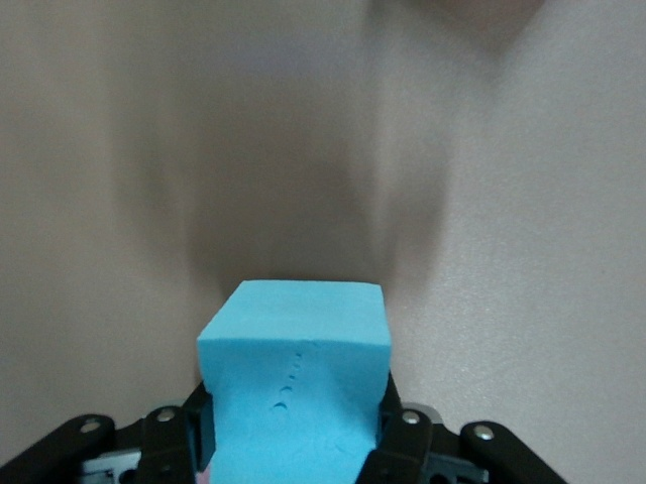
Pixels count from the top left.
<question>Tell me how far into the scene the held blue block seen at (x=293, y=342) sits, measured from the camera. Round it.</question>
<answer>About 12 cm.</answer>
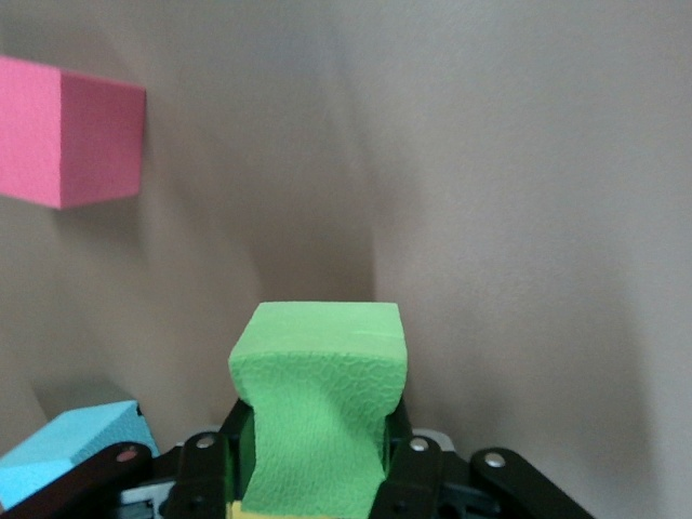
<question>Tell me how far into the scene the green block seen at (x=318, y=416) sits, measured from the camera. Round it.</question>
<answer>About 14 cm.</answer>
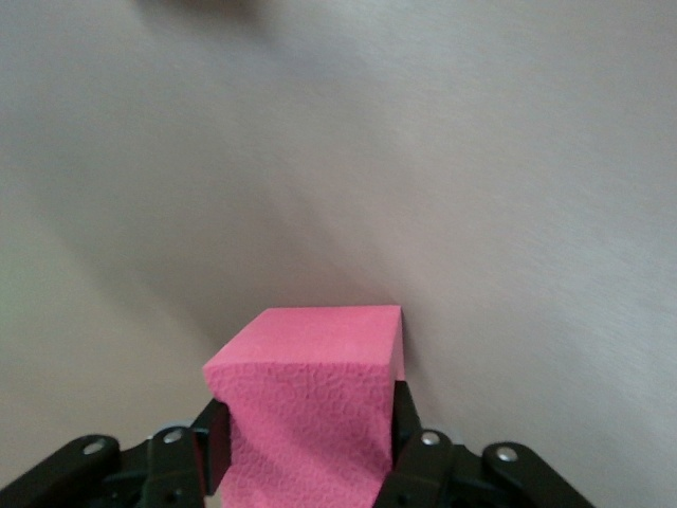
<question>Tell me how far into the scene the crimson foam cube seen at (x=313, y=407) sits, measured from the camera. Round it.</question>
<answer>About 13 cm.</answer>
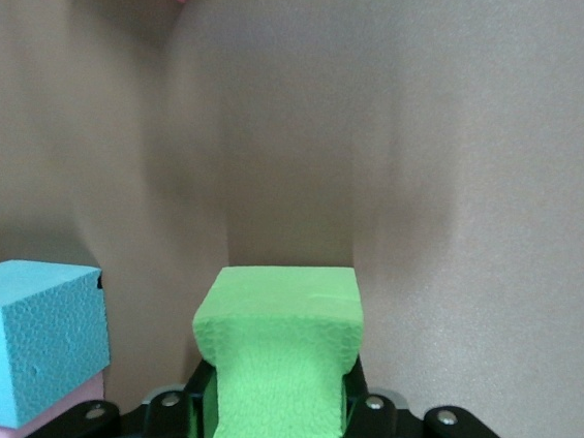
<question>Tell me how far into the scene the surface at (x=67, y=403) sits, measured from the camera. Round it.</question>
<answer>About 21 cm.</answer>
